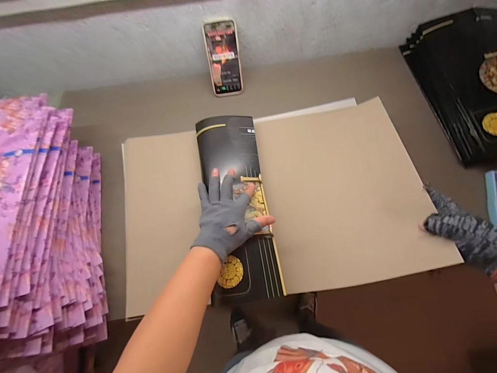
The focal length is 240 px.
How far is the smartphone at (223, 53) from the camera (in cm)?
60.7
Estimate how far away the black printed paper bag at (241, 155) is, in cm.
49.2
